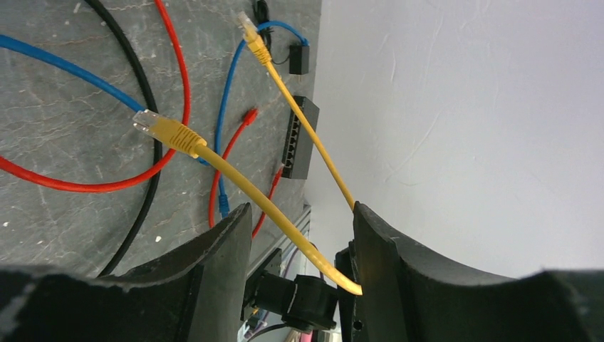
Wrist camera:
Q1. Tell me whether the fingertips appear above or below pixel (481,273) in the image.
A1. above

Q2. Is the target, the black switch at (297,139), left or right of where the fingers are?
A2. left

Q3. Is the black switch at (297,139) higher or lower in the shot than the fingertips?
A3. higher

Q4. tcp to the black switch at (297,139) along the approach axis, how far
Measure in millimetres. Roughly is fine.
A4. 343 millimetres

